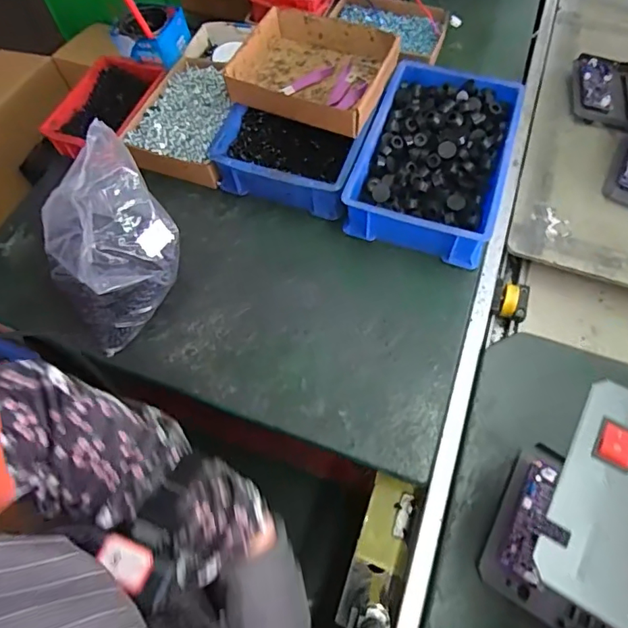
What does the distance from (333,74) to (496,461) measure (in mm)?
589

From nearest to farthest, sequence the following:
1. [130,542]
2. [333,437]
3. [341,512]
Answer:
[130,542] < [333,437] < [341,512]

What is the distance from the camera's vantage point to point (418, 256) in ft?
2.35

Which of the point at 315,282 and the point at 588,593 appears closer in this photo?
the point at 588,593

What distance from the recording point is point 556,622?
20.58 inches

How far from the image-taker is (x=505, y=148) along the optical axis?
68.0cm

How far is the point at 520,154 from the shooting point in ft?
2.49

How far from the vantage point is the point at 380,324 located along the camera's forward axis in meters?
0.67

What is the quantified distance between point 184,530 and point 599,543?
28.6cm

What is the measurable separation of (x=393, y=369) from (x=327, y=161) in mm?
332

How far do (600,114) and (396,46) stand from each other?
373mm

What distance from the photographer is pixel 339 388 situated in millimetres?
640

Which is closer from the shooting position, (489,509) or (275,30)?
(489,509)

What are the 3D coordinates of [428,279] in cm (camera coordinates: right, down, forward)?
(16.0, -5.2, 69.7)

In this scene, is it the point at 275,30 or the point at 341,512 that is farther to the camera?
the point at 341,512

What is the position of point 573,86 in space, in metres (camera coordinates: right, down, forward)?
(0.452, -0.395, 0.817)

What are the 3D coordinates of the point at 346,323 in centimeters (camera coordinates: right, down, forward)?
(4.4, 0.9, 67.4)

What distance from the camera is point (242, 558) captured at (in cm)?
39.9

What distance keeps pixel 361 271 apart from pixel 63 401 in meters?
0.43

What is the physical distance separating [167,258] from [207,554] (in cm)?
36.7

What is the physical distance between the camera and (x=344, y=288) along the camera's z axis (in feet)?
2.28

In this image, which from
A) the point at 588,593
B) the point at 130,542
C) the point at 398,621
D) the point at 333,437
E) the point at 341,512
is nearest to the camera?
the point at 588,593

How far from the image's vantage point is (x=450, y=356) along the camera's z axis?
0.64 metres
